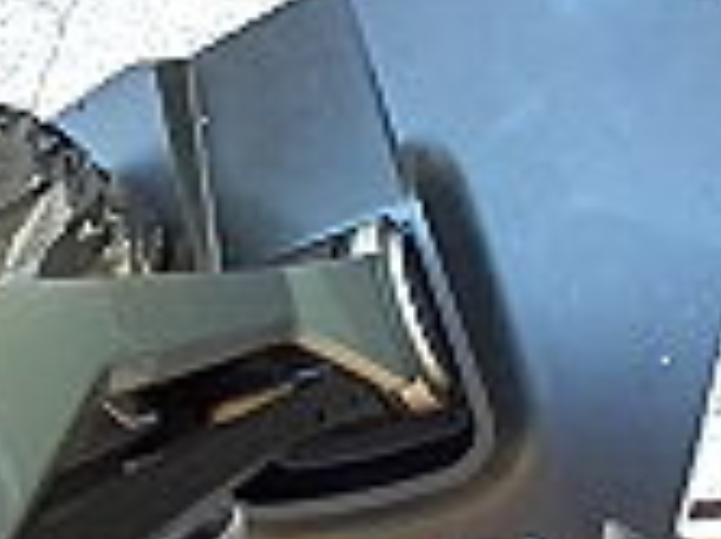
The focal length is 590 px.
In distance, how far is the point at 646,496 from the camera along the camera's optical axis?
0.357m

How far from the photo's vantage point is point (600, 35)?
0.401 metres

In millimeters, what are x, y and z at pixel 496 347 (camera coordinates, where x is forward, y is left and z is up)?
(380, -87, -50)

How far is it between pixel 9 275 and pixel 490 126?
12.51 inches

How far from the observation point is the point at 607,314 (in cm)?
36.9

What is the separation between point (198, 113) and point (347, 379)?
39.3 centimetres

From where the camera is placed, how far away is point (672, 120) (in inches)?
14.78

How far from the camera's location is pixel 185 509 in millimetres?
179

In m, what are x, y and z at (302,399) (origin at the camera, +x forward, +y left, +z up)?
(0.269, 0.027, -0.060)

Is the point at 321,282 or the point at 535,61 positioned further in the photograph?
the point at 535,61

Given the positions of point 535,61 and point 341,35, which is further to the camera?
point 341,35

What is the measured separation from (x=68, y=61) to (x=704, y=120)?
0.954 m

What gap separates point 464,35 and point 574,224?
0.533 feet

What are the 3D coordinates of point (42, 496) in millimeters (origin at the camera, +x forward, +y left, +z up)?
(128, 70, -50)

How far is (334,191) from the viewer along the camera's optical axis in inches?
19.39

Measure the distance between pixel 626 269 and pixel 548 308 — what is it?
5.2cm

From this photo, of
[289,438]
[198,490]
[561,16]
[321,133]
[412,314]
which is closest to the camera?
[198,490]

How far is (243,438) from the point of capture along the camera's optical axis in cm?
22.0

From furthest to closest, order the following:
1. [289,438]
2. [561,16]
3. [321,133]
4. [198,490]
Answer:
1. [321,133]
2. [561,16]
3. [289,438]
4. [198,490]

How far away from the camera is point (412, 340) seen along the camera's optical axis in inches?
13.15

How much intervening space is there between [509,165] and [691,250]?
12.2 cm

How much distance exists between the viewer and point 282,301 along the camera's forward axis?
257 millimetres

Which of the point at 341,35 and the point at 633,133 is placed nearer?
the point at 633,133
